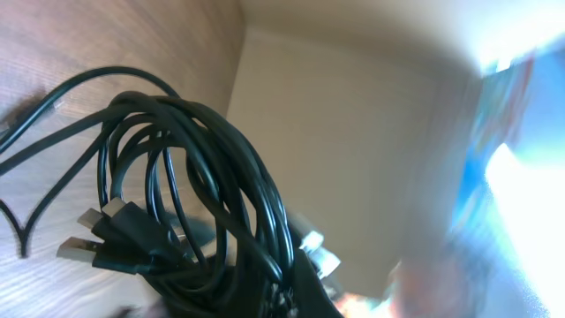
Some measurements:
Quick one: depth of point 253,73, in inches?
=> 35.9 inches.
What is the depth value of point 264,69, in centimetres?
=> 91.1 centimetres.
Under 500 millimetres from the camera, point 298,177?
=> No.
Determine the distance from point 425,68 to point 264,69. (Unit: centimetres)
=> 50.6 centimetres.
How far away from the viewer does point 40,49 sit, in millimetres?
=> 254 millimetres.
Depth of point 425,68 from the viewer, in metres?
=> 0.894 metres.
